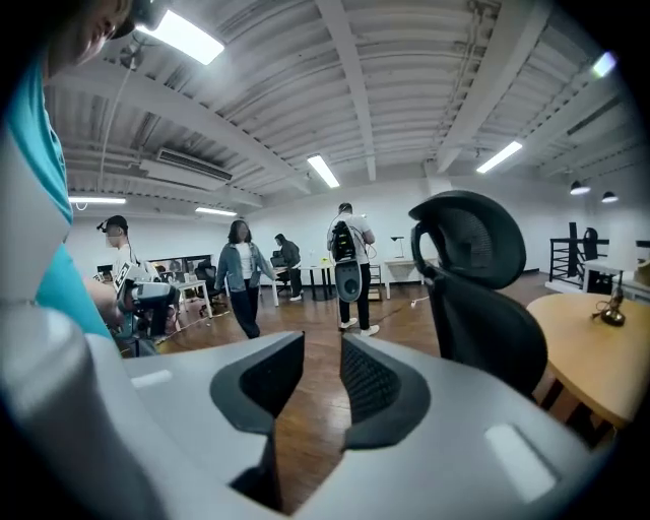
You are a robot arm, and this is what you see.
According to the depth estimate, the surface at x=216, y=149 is 1.82 m from the camera.
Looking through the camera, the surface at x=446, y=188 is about 2.69 m away.
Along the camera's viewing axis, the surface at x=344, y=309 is 1.71 m out.
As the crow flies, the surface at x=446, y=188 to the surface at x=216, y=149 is 4.46 m.
